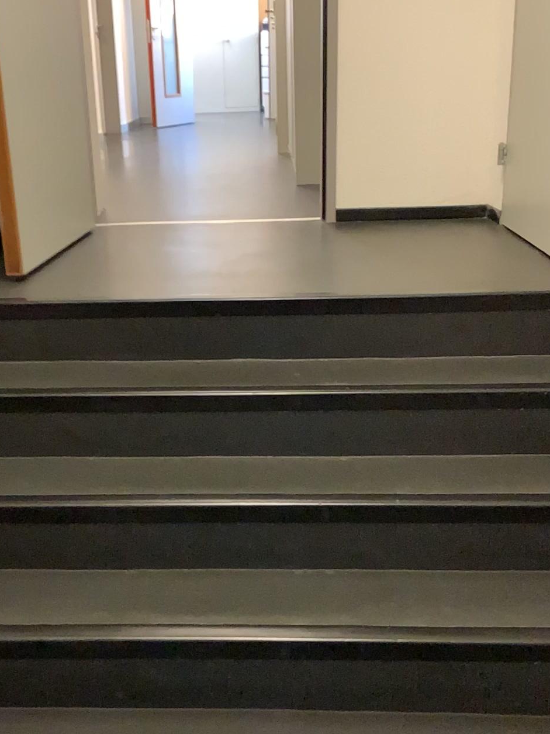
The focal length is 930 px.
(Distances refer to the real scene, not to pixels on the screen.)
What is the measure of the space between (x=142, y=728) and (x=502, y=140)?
2.42 metres

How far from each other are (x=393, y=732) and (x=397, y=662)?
0.13 m

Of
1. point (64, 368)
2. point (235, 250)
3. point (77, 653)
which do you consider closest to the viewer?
point (77, 653)

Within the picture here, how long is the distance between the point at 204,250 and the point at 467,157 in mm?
1113

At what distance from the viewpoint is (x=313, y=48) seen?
452 cm

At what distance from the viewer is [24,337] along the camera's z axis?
8.13 feet

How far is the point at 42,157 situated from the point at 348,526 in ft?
5.22

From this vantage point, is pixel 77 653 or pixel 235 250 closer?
pixel 77 653

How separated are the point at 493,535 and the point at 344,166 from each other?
1866mm

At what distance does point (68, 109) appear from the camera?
3.00 m

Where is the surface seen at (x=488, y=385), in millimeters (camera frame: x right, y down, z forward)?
(517, 46, 2286)

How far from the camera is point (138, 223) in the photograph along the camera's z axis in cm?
351

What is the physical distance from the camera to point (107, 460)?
2.22m

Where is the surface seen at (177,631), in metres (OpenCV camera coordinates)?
(-0.19, 0.53, 1.84)

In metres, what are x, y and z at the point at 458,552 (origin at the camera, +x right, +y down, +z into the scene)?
(0.40, 0.41, 2.06)

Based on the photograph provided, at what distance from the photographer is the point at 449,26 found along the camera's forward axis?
3.43 meters

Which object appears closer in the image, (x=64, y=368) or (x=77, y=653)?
(x=77, y=653)

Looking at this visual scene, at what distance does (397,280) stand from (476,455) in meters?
0.68

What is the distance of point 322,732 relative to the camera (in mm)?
1825

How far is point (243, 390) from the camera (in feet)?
7.42

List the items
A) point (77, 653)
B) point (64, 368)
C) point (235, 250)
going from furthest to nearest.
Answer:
1. point (235, 250)
2. point (64, 368)
3. point (77, 653)

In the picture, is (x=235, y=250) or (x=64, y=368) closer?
(x=64, y=368)

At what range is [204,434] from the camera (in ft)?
7.55
